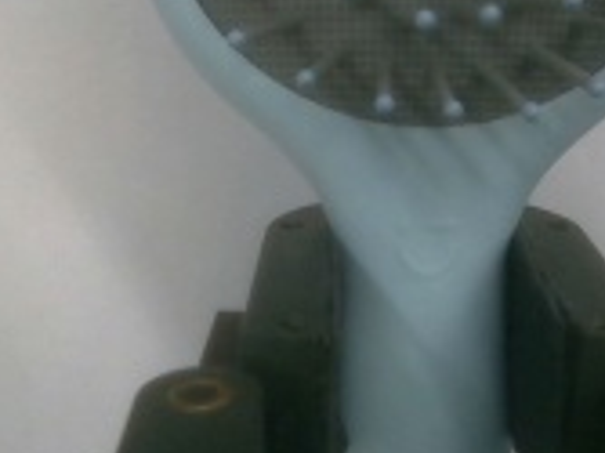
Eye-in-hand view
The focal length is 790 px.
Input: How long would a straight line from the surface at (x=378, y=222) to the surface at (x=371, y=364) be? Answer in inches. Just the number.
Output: 0.6
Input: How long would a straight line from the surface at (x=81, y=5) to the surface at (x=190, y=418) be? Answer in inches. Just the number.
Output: 5.3
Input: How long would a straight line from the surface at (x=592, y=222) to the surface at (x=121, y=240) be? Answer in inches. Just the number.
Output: 3.8
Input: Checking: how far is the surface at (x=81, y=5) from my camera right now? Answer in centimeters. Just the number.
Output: 17.8
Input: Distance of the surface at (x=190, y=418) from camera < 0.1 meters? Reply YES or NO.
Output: YES
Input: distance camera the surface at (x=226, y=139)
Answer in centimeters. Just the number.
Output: 16.8
